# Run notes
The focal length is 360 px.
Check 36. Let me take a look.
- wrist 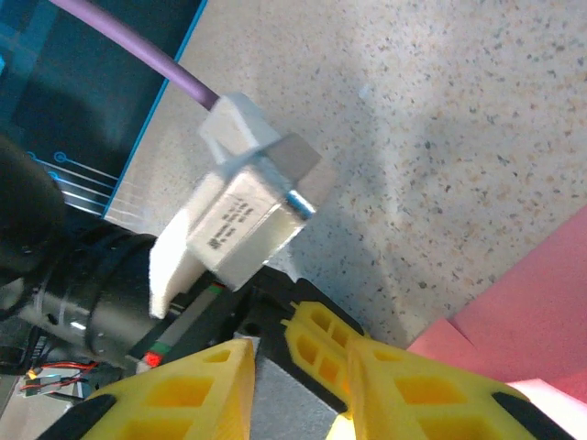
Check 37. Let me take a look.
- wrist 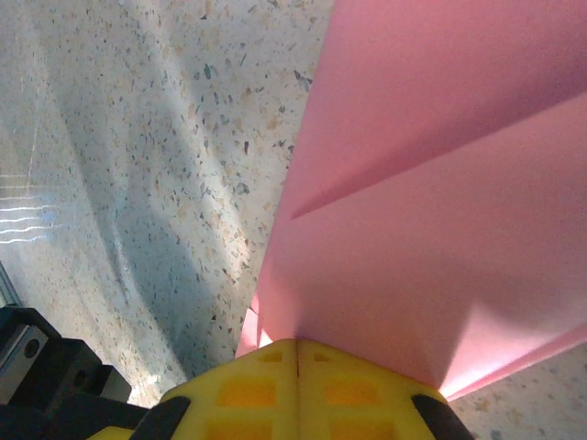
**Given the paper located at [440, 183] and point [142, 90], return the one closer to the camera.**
The paper located at [440, 183].

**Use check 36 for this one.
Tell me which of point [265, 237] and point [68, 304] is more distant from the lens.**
Point [68, 304].

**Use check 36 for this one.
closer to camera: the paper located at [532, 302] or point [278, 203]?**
Point [278, 203].

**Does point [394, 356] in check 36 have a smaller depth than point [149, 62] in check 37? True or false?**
True.

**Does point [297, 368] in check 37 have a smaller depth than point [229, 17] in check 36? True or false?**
True.

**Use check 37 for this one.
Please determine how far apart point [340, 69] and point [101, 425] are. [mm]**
110 millimeters.

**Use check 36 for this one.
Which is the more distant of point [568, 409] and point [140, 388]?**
Point [568, 409].

